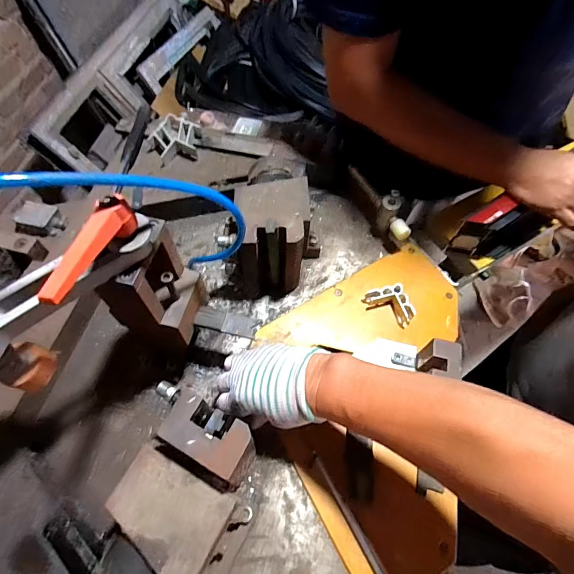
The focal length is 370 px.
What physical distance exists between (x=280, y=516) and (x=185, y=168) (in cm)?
51.9

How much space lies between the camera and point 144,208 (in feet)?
1.844

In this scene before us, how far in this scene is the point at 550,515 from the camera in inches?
8.51

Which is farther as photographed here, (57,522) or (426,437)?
(57,522)

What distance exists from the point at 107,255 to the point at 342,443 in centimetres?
34.1

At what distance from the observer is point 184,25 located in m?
1.447

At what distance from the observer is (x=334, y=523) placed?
1.375ft

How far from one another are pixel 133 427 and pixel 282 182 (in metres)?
0.380

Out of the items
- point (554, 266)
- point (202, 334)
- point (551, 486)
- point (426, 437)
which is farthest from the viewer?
point (554, 266)

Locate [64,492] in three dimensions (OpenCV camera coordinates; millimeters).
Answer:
(-246, 226, 410)

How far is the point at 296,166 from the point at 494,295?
1.274m

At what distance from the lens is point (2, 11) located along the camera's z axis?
102.8 cm

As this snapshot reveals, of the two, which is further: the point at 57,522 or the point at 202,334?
the point at 202,334

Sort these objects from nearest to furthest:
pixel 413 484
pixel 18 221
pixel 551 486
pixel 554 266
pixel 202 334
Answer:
1. pixel 551 486
2. pixel 413 484
3. pixel 202 334
4. pixel 18 221
5. pixel 554 266

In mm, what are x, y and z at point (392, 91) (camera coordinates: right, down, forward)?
(145, -272, 508)

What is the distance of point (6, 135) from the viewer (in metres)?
1.143

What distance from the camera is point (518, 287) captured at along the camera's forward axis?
1.504 meters

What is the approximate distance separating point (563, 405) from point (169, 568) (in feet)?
1.520

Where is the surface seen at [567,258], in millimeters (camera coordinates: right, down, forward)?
(1177, -123, 1582)

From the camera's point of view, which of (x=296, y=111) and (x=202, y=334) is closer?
(x=202, y=334)

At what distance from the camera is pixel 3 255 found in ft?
1.702

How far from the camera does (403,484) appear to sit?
1.406ft

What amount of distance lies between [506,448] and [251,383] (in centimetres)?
22.8
